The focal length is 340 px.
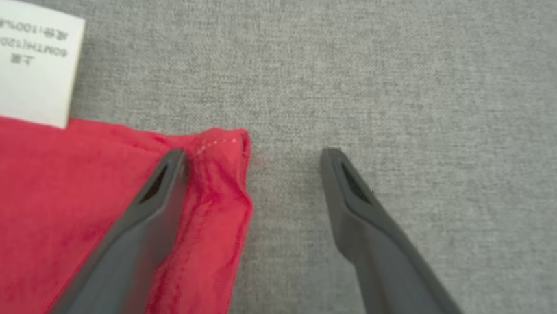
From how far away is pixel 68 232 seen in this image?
87 mm

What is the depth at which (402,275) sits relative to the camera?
71mm

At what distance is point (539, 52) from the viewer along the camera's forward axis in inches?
5.64

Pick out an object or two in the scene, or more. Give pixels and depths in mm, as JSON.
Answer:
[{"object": "white care label", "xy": [25, 60], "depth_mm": 85}]

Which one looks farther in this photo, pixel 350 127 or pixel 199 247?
pixel 350 127

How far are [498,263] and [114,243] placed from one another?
4.36 inches

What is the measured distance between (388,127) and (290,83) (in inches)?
1.40

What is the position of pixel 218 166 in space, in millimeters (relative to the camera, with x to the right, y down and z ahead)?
(-17, 3, 96)

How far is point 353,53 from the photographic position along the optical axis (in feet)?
0.405

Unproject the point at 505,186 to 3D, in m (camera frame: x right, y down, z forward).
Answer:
(0.075, 0.010, 0.120)

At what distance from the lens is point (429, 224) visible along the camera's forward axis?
11.0 cm

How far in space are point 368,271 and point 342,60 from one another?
74 mm

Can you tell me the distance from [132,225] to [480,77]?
0.131m

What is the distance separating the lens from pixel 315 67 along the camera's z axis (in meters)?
0.118

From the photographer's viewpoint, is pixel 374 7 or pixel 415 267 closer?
pixel 415 267

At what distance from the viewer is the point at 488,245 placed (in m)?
0.113

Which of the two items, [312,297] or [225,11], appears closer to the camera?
[312,297]

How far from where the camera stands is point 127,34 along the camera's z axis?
10.7 centimetres
